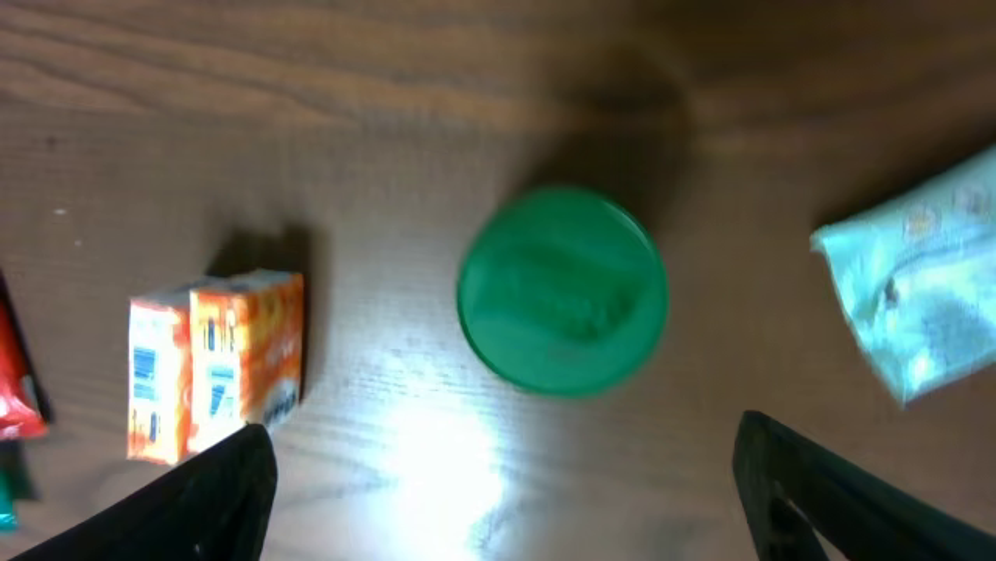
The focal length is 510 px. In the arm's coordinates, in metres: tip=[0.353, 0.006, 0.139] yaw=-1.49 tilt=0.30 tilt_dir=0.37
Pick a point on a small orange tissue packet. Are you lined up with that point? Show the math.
Small orange tissue packet: at (246, 310)
Where the gripper would land: (512, 358)
Offset right in the image ≈ -0.111 m
Offset up in the image ≈ 0.005 m
Image right, in the arm's axes = (cos(yaw), sin(yaw)) = (cos(-1.49), sin(-1.49)) = (0.081, -0.997)
Image up, in the arm's axes = (-sin(yaw), cos(yaw)) = (0.997, 0.081)
Move = offset right · image right + offset up · image up = -0.111 · (0.081, -0.997) + 0.005 · (0.997, 0.081) = (-0.004, 0.111) m
Target = tip + move = (0.353, 0.006) + (-0.004, 0.111) = (0.349, 0.117) m
Distance to move = √((-0.004)² + 0.111²) = 0.111 m
Lined up (within 0.02 m)? 0.111 ≥ 0.02, so no
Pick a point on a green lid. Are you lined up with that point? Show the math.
Green lid: at (562, 290)
Where the gripper would land: (512, 358)
Offset right in the image ≈ 0.016 m
Offset up in the image ≈ 0.023 m
Image right, in the arm's axes = (cos(yaw), sin(yaw)) = (cos(-1.49), sin(-1.49)) = (0.081, -0.997)
Image up, in the arm's axes = (-sin(yaw), cos(yaw)) = (0.997, 0.081)
Move = offset right · image right + offset up · image up = 0.016 · (0.081, -0.997) + 0.023 · (0.997, 0.081) = (0.024, -0.014) m
Target = tip + move = (0.353, 0.006) + (0.024, -0.014) = (0.377, -0.008) m
Distance to move = √(0.024² + (-0.014)²) = 0.028 m
Lined up (within 0.02 m)? 0.028 ≥ 0.02, so no
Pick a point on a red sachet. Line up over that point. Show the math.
Red sachet: at (22, 423)
Where the gripper would land: (512, 358)
Offset right in the image ≈ -0.277 m
Offset up in the image ≈ -0.071 m
Image right, in the arm's axes = (cos(yaw), sin(yaw)) = (cos(-1.49), sin(-1.49)) = (0.081, -0.997)
Image up, in the arm's axes = (-sin(yaw), cos(yaw)) = (0.997, 0.081)
Move = offset right · image right + offset up · image up = -0.277 · (0.081, -0.997) + (-0.071) · (0.997, 0.081) = (-0.093, 0.270) m
Target = tip + move = (0.353, 0.006) + (-0.093, 0.270) = (0.260, 0.276) m
Distance to move = √((-0.093)² + 0.270²) = 0.286 m
Lined up before moving (within 0.02 m)? 0.286 ≥ 0.02, so no
